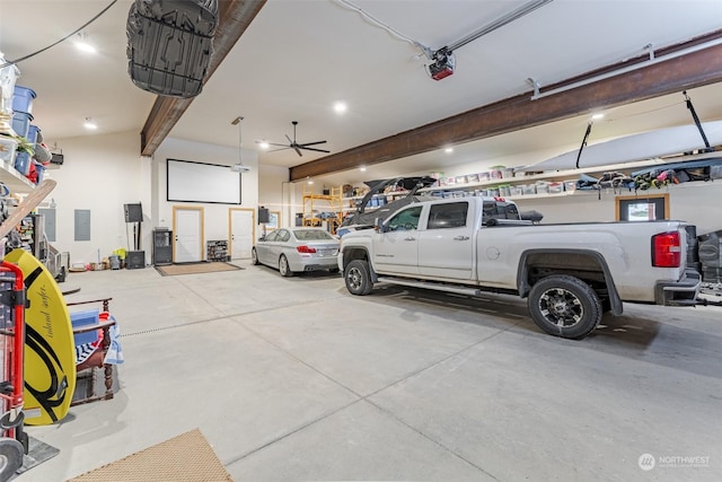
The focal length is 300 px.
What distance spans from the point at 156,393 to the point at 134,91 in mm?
6890

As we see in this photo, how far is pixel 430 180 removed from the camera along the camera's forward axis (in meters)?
9.02

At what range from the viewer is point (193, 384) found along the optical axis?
2.32m

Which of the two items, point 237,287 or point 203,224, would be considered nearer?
point 237,287

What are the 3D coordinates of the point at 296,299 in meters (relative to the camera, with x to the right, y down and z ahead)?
(-1.08, 0.98, 5.05)

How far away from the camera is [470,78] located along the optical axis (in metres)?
5.31

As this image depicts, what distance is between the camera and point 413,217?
483 centimetres

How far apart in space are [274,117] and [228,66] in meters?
2.36

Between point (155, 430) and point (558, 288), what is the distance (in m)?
3.70

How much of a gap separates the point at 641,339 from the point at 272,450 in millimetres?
3809

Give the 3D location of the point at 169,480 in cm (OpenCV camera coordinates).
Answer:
(-91, 114, 144)

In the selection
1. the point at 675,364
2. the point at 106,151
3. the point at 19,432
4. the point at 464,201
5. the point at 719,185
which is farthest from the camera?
the point at 106,151

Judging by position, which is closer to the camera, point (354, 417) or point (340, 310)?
point (354, 417)

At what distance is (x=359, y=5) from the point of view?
145 inches

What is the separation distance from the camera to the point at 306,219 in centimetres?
1303

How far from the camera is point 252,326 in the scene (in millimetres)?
3666

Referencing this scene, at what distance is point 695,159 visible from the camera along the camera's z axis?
5.40 metres

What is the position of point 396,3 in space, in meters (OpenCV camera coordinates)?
(0.43, -2.85, 3.63)

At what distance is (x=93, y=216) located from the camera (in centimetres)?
925

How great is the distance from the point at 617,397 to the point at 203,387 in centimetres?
298

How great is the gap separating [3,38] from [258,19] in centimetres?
311

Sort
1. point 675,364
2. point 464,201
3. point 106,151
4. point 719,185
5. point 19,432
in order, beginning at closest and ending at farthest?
point 19,432
point 675,364
point 464,201
point 719,185
point 106,151

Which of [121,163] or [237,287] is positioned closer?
[237,287]
